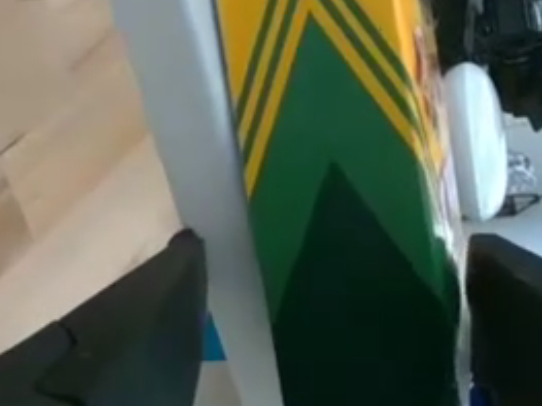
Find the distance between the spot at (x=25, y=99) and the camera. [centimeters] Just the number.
26.5
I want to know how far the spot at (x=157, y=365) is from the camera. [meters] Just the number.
0.078
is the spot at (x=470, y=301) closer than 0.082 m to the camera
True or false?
False
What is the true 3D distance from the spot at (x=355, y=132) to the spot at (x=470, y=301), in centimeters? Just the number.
3.4
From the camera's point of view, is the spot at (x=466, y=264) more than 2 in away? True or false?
True
